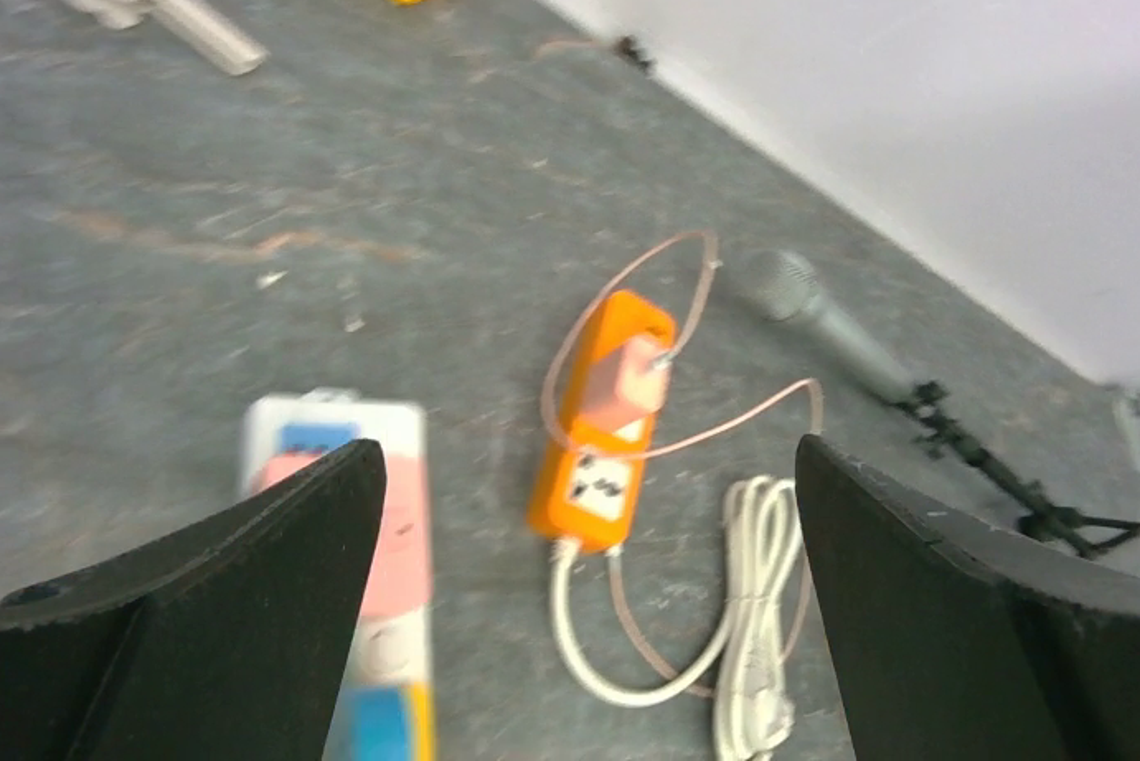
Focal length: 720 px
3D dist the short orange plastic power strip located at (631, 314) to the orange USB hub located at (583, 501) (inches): 5.0
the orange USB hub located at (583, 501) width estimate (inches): 2.2
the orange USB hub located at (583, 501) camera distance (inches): 15.2
